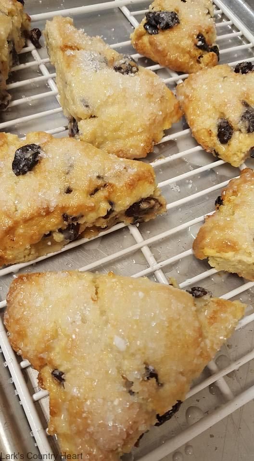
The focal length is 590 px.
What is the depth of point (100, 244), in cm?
29.9
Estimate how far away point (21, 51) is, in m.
0.341
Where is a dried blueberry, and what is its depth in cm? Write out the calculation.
Position in the image: (160, 20)
Edges: (144, 24), (178, 17)
Apparent span = sqrt((178 - 144)^2 + (24 - 17)^2) = 35 px
Physical span: about 2.0 cm
Depth = focal length * physical span / apparent span = 590 * 2.0 / 35 = 33.7 cm
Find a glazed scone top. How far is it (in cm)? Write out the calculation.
Position in the image: (112, 352)
Edges: (16, 350), (220, 344)
Apparent span = sqrt((220 - 16)^2 + (350 - 344)^2) = 204 px
Physical span: about 8.6 cm
Depth = focal length * physical span / apparent span = 590 * 8.6 / 204 = 24.9 cm
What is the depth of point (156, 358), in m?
0.247
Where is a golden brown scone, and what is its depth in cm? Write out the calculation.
Position in the image: (108, 93)
Edges: (46, 23), (157, 142)
Apparent span = sqrt((157 - 46)^2 + (142 - 23)^2) = 163 px
Physical span: about 8.5 cm
Depth = focal length * physical span / apparent span = 590 * 8.5 / 163 = 30.8 cm
